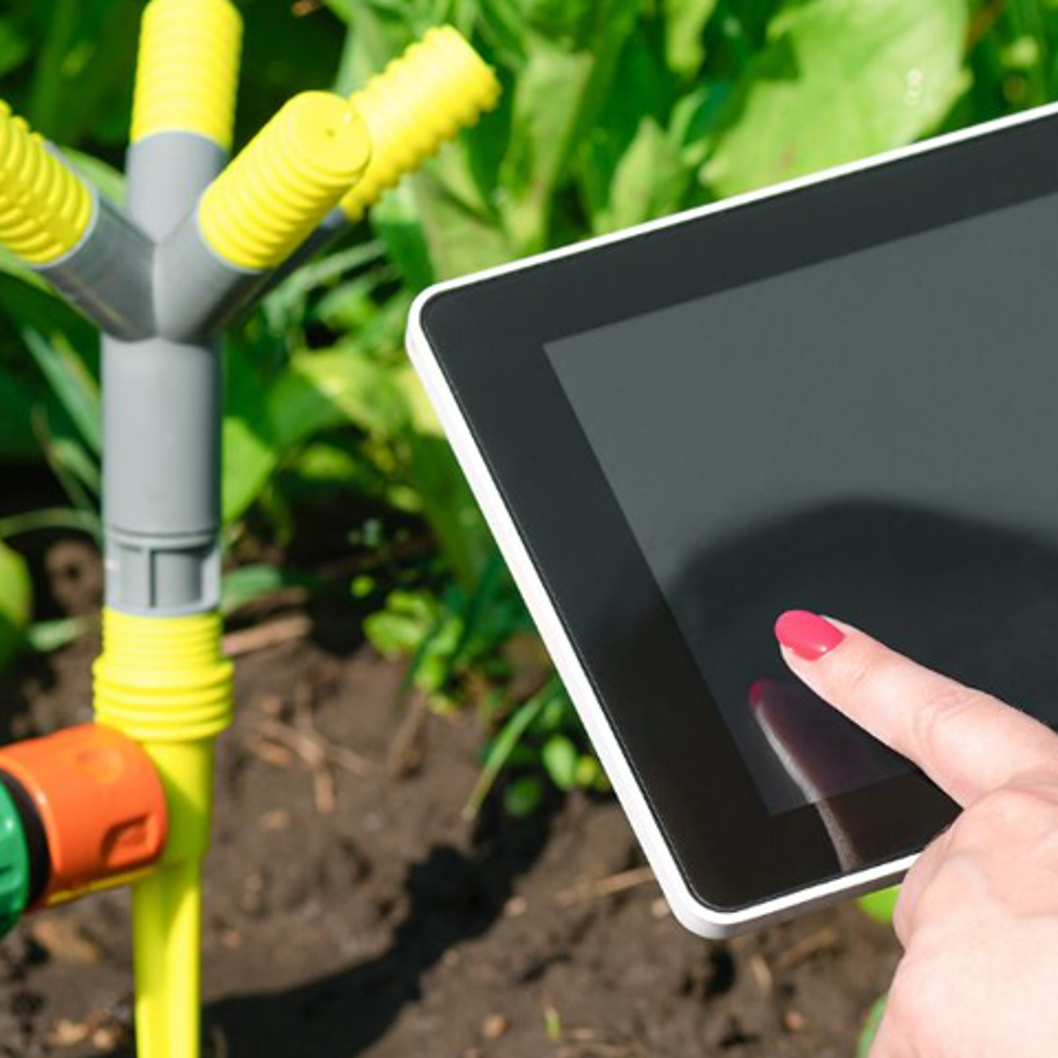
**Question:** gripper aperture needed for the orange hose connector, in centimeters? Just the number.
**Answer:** 3.2

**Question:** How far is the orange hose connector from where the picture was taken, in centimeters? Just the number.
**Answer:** 63.0

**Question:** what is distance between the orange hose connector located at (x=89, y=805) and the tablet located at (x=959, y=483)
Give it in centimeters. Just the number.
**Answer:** 18.3

